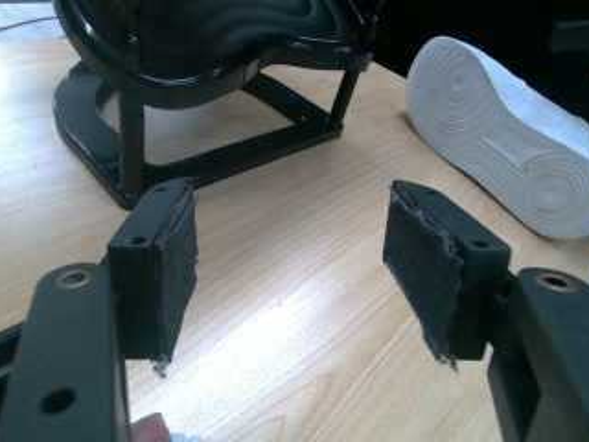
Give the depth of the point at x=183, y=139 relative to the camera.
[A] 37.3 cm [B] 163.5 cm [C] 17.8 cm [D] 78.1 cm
[A] 37.3 cm
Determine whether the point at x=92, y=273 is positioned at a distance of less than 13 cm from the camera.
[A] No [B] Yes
[B] Yes
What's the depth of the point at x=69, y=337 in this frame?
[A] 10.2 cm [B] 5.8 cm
[B] 5.8 cm
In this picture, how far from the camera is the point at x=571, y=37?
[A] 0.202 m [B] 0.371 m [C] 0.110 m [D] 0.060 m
[B] 0.371 m
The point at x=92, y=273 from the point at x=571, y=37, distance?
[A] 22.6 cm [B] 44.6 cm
[B] 44.6 cm
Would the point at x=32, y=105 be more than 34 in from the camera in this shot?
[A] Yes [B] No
[B] No
